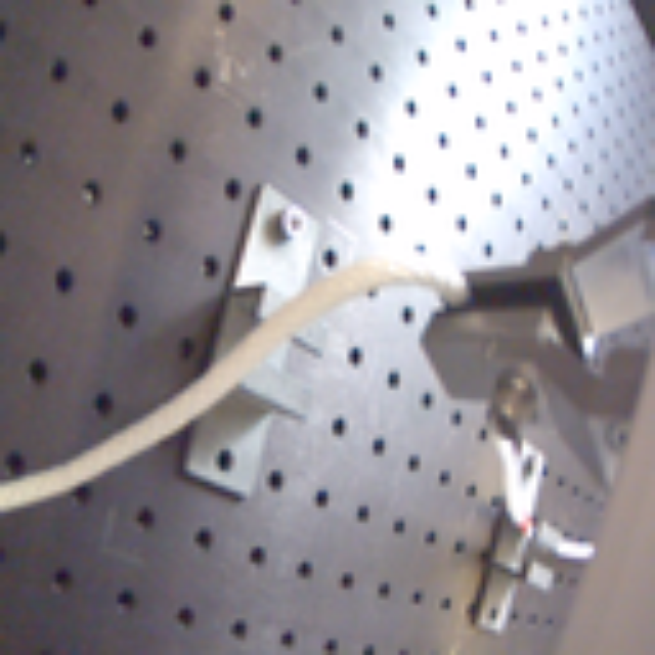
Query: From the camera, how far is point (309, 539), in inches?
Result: approx. 8.7 in
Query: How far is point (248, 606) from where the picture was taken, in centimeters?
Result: approx. 20.3 cm
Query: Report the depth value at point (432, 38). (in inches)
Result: approx. 10.3 in
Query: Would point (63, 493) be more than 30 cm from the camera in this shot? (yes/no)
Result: no
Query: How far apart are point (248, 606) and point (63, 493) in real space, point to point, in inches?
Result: approx. 3.2 in
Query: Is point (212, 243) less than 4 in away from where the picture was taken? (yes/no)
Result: no
